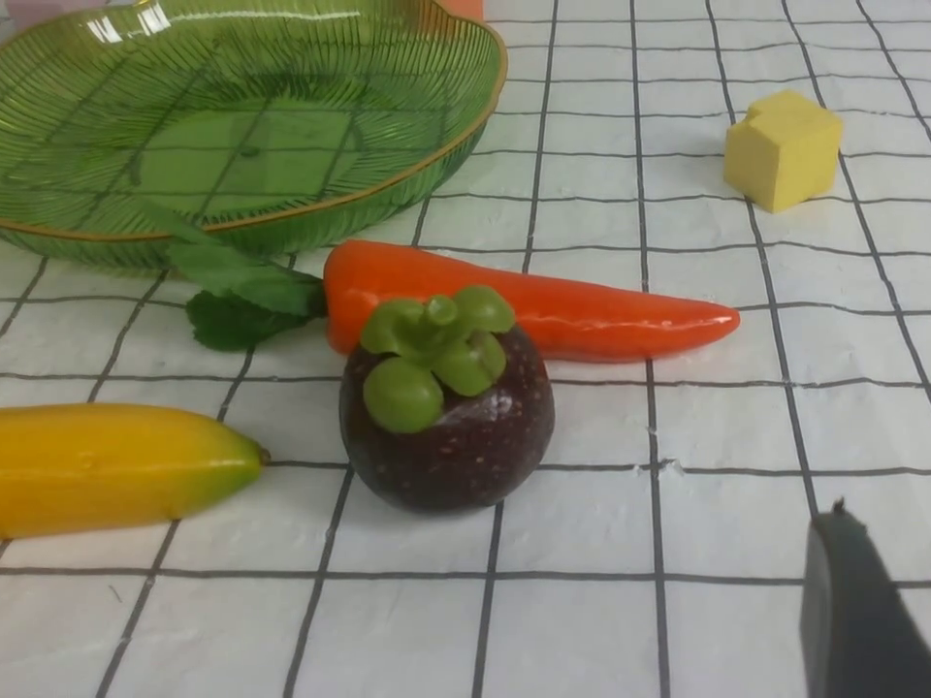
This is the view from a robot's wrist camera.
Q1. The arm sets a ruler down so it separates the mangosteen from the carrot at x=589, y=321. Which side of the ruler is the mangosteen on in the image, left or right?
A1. left

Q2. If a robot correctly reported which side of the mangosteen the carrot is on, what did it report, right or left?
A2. right

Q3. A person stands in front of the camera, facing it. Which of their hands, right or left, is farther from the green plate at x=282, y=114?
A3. left

